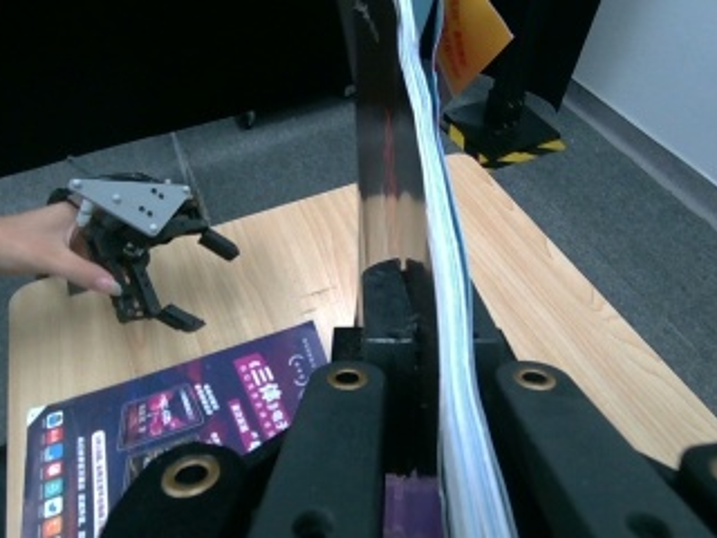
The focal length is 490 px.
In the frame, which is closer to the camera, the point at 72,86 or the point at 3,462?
the point at 3,462

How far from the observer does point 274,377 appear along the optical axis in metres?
0.438

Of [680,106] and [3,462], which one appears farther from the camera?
[680,106]

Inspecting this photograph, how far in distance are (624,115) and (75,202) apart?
1712 mm

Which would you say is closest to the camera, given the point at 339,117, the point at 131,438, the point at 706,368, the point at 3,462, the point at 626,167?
the point at 131,438

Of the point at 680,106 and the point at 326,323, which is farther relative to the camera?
the point at 680,106

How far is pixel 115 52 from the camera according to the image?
4.301 ft

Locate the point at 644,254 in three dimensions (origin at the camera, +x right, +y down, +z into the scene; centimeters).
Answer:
(79.5, -4.1, 133.0)

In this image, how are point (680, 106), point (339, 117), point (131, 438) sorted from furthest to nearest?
point (339, 117) > point (680, 106) > point (131, 438)

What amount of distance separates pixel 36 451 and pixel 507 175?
1450mm

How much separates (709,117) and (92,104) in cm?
175.5

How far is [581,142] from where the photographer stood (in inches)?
65.14

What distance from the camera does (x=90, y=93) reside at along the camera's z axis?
4.478 feet

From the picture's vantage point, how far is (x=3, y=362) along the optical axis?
1.193 metres

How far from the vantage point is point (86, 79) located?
1331mm

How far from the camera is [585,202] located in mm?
1470

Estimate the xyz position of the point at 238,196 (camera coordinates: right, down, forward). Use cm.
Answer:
(-37.3, -22.8, 152.8)

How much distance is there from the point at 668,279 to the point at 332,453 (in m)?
1.471

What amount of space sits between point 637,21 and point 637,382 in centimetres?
144.1

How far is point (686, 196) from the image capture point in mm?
1459

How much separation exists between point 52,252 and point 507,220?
19.12 inches

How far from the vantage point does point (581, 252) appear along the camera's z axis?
1350 millimetres

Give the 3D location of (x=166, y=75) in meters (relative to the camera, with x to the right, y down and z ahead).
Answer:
(-0.557, -0.565, 1.420)
